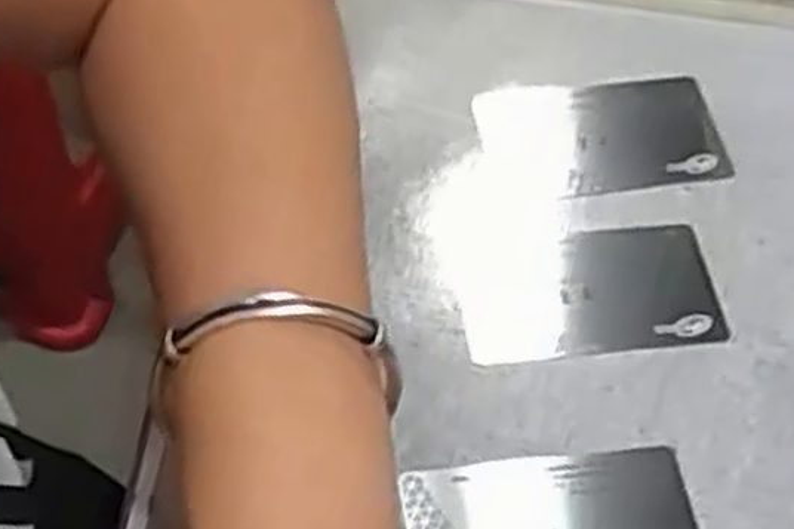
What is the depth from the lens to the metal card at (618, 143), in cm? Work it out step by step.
Edges: (480, 145), (718, 130)
True span parallel to the image plane ≈ 8.7 cm
Apparent span = √((718 - 480)² + (145 - 130)²) = 238 px
Focal length ≈ 1150 px
Depth = focal length × true span / apparent span = 1150 × 8.7 / 238 = 42.0 cm
